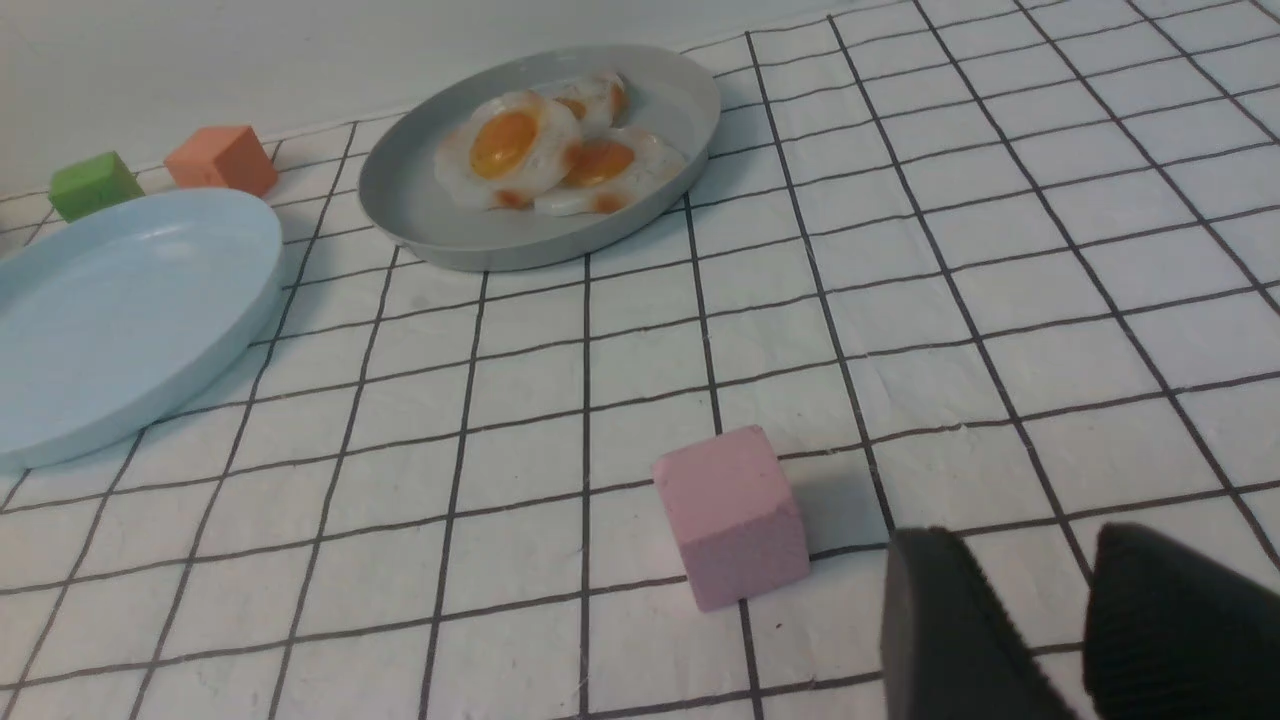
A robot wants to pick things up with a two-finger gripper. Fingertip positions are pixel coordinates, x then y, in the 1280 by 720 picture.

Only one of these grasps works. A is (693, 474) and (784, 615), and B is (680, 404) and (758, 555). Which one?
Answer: A

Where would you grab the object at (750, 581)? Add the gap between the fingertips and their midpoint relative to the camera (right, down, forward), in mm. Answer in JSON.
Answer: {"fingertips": [[645, 570], [825, 510]], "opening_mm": 57, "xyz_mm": [23, 50, 274]}

